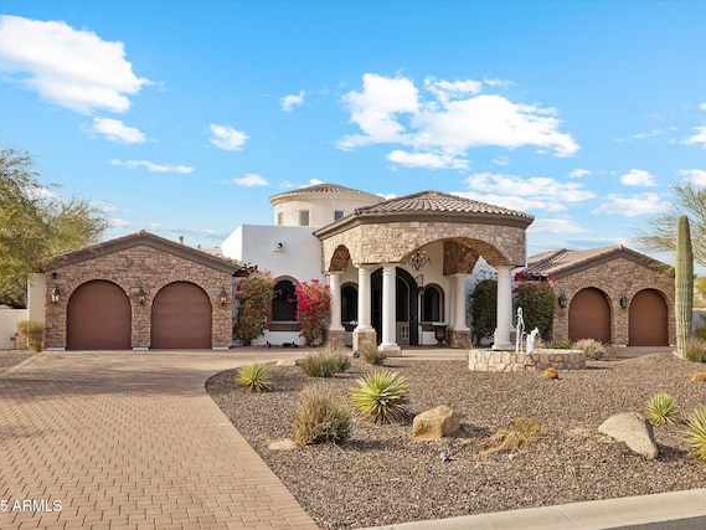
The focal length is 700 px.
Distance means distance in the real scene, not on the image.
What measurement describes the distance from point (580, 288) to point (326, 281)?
35.6ft

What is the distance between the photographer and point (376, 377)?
11.7 m

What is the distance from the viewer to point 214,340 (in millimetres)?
26745

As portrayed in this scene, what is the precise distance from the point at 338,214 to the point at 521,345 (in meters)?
14.1

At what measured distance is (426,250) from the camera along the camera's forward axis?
1151 inches

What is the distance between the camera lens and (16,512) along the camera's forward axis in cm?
665

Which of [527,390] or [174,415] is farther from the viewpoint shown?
[527,390]

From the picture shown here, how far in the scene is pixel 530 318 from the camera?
29.1m

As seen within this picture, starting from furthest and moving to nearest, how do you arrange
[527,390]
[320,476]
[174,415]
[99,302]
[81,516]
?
[99,302], [527,390], [174,415], [320,476], [81,516]

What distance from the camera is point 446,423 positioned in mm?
9932

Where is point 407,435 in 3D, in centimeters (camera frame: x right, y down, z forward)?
(80, 250, 1023)

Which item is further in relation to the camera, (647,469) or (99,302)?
(99,302)

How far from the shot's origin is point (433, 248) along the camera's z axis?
2938 centimetres

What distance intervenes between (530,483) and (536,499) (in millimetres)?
538

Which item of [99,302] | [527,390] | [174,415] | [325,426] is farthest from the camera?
[99,302]

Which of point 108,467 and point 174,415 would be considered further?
point 174,415

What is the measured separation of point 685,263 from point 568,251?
12.9 meters

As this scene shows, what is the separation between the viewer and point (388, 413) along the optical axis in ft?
37.0

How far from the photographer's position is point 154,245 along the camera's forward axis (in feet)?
86.2

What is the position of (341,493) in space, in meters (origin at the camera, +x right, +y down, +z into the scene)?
(-0.12, 2.41, 7.35)

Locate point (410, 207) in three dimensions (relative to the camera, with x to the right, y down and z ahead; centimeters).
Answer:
(191, -190, 2323)

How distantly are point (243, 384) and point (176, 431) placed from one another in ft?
14.9

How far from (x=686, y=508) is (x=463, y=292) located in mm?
21461
